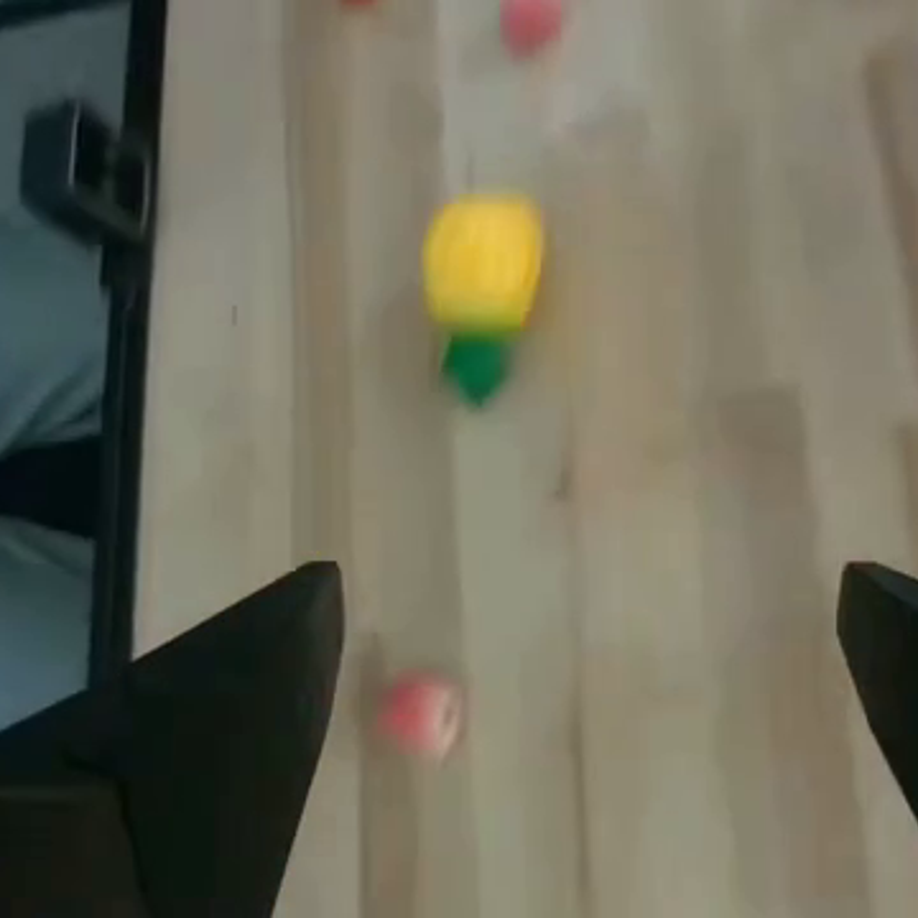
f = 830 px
**the peach-coloured toy fruit seen at (x=424, y=712) how wide**
0.03 metres

